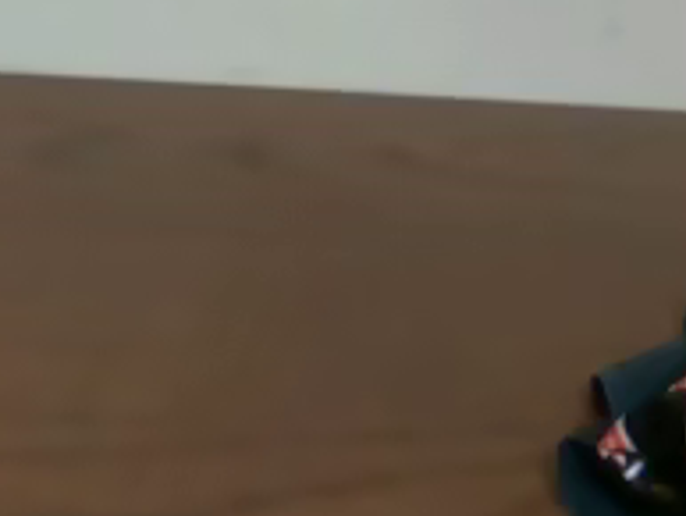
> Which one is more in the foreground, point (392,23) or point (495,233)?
Going with point (495,233).
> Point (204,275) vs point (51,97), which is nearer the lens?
Pretty sure it's point (204,275).
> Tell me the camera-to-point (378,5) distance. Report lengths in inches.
It's roughly 24.6in from the lens.
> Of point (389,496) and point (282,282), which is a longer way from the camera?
Point (282,282).
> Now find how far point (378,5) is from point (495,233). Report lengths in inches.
Best guess: 6.3in.
